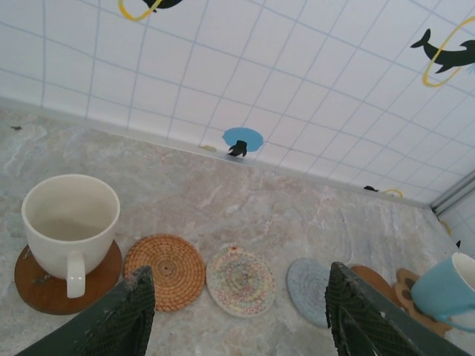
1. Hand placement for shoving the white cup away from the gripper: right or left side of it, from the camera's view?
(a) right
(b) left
a
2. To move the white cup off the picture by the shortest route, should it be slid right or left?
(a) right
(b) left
b
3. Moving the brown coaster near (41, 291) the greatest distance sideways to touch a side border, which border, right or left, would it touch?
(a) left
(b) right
b
